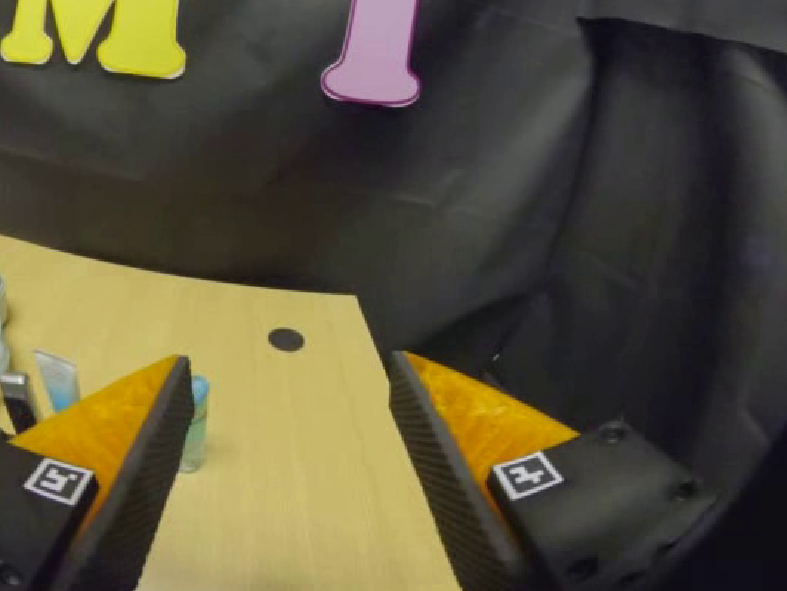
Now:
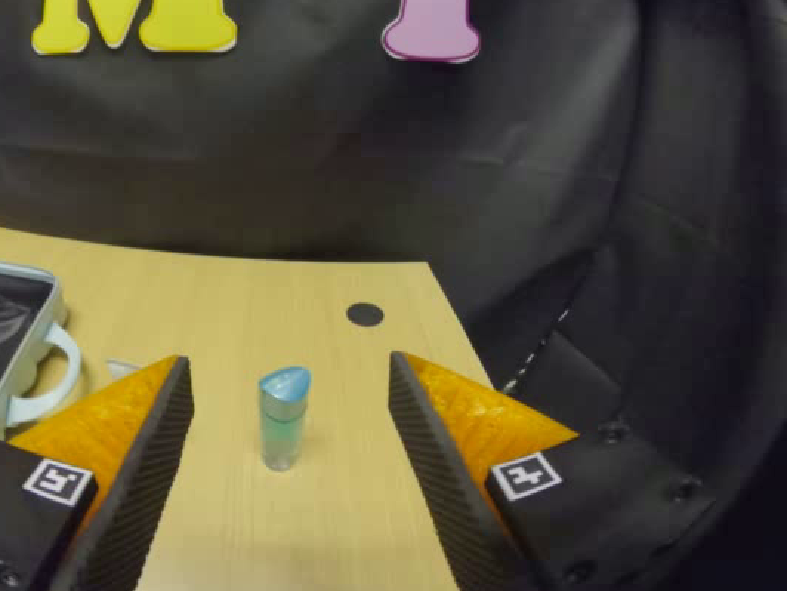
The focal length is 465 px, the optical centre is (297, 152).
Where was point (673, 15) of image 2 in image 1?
[631, 69]
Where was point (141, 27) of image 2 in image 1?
[99, 47]
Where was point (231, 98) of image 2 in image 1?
[178, 123]
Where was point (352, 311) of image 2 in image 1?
[274, 336]
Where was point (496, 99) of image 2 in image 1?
[434, 144]
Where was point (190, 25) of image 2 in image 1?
[144, 50]
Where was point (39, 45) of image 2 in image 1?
[6, 52]
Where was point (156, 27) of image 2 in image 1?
[113, 49]
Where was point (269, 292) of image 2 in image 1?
[196, 310]
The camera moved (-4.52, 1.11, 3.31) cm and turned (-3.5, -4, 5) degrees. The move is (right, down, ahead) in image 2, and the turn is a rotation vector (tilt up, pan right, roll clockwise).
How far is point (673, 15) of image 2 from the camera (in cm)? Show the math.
Same point in image 1: (631, 69)
Lens distortion: too large to triangulate
Estimated depth ≈ 60.5 cm
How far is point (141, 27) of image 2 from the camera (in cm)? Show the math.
Same point in image 1: (99, 47)
Lens distortion: too large to triangulate
Estimated depth ≈ 63.5 cm
